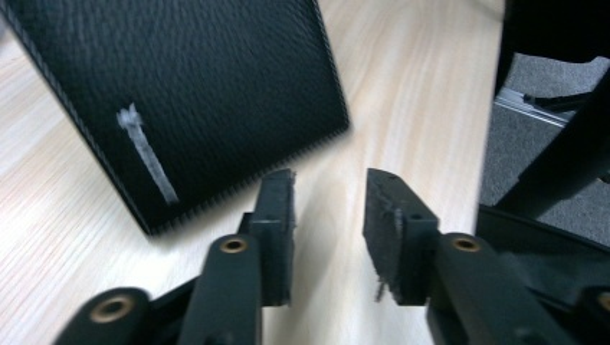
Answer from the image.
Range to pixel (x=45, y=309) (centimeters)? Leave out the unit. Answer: 10.8
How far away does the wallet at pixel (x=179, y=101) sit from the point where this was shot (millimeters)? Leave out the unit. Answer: 124
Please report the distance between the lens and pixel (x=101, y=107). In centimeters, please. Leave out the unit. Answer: 11.2
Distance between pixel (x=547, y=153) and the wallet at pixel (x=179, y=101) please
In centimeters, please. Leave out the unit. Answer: 37.3
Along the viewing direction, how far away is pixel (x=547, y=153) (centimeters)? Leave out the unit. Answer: 33.2
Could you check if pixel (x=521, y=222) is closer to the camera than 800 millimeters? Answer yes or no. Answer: yes
